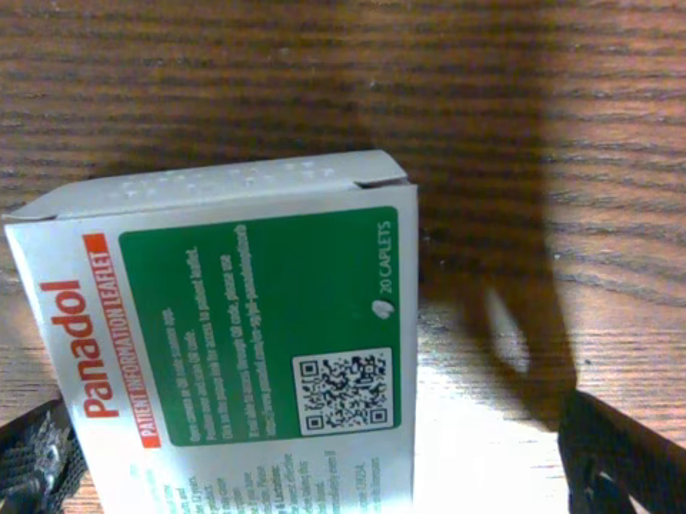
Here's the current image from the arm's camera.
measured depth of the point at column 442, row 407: 10.0 centimeters
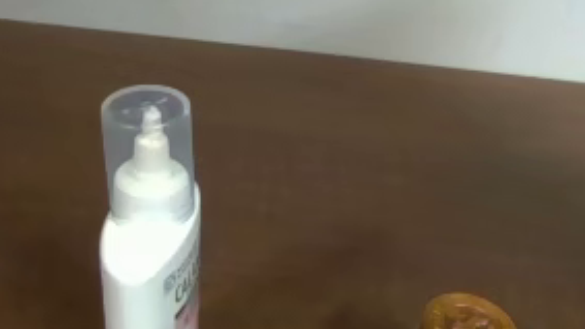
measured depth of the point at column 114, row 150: 22.4 centimeters
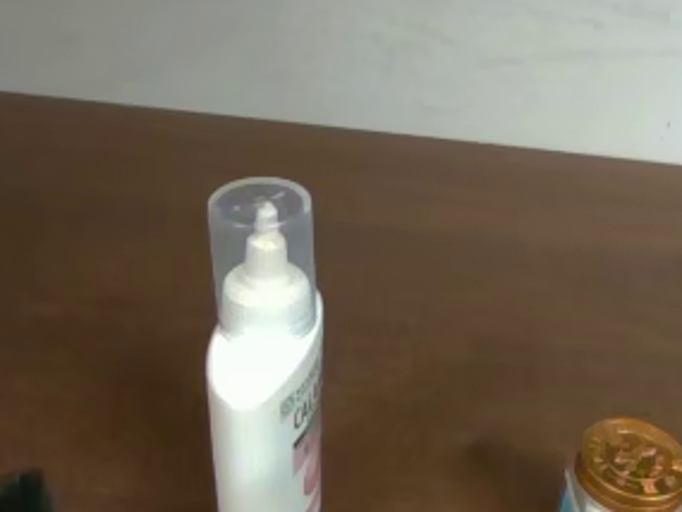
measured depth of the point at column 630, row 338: 40.4 centimeters
